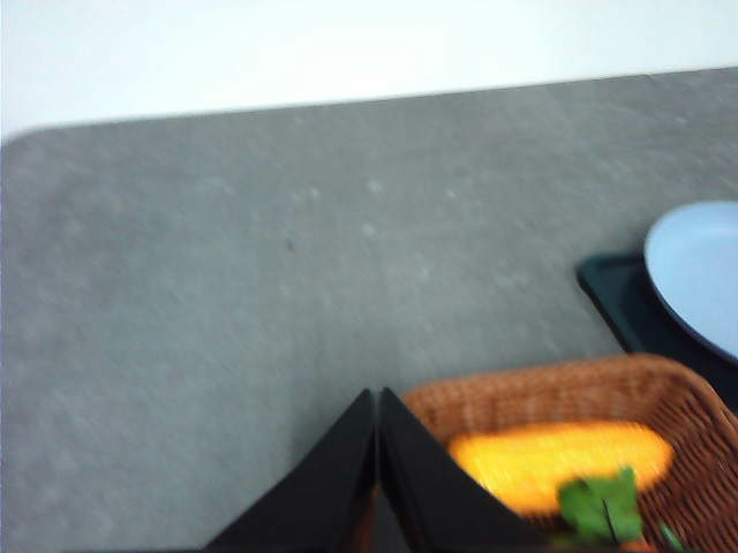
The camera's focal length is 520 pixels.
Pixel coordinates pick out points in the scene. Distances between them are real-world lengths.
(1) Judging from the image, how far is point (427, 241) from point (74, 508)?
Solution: roughly 34.9 cm
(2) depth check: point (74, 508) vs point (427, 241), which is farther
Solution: point (427, 241)
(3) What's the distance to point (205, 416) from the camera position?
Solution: roughly 37.6 cm
